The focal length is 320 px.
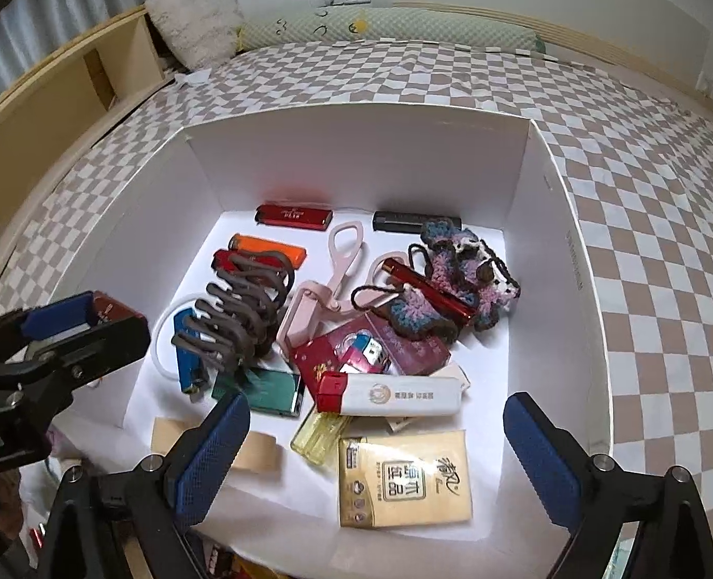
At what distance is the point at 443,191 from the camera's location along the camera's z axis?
0.255 m

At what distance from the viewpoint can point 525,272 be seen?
197 mm

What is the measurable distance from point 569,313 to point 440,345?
8.9 cm

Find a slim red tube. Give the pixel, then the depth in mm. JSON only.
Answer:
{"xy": [427, 289], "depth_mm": 215}

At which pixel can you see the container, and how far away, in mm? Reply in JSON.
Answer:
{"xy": [557, 240], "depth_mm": 140}

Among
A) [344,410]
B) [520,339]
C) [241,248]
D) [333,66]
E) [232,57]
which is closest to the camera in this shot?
[344,410]

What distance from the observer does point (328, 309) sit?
220mm

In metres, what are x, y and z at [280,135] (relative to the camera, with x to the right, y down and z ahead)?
(-0.066, -0.131, 0.244)

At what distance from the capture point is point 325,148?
0.813 ft

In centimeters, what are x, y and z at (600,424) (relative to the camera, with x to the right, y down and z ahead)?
(7.9, 4.3, 7.4)

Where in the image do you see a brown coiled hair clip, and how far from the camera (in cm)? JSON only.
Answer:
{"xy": [243, 313], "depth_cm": 20.0}

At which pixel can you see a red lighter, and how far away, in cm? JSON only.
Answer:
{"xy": [293, 217], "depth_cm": 29.6}

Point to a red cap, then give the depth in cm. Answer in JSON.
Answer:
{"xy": [332, 392], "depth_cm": 16.0}

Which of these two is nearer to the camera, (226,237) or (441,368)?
(441,368)

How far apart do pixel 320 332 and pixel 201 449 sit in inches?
5.71

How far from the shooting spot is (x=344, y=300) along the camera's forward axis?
0.230m

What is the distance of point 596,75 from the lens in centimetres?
51.1

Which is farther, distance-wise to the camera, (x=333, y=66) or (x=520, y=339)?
(x=333, y=66)

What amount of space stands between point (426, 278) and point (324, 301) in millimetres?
73

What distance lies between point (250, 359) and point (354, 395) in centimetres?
9.5

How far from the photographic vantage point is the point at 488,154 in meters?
0.213

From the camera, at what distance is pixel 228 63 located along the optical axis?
27.56 inches

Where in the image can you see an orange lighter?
[287, 252]
